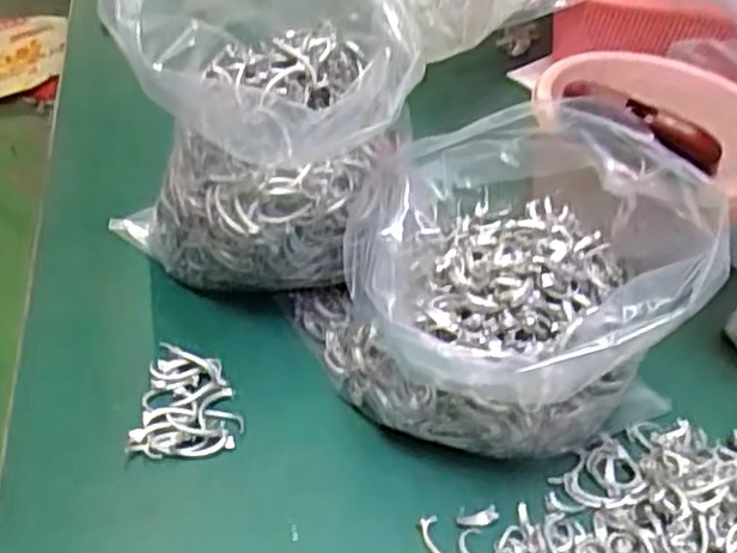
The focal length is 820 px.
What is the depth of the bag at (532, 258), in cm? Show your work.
Edges: (630, 126), (374, 422)
Actual size ≈ 18.0 cm
Size in the image = √((630 - 374)² + (422 - 126)²) = 391 px
Depth = focal length · actual size / size in the image = 820 · 18.0 / 391 = 37.7 cm
